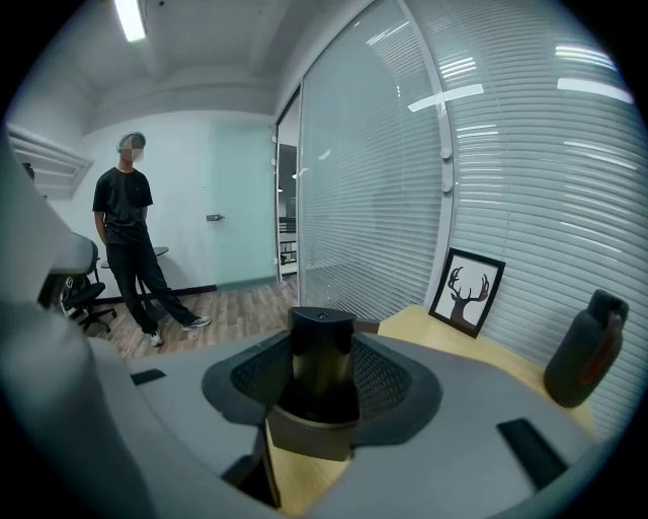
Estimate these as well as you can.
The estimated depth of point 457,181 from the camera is 1.1 feet.
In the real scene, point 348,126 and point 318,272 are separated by 3.0 feet, point to point.
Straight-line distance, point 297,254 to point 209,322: 3.8 feet.
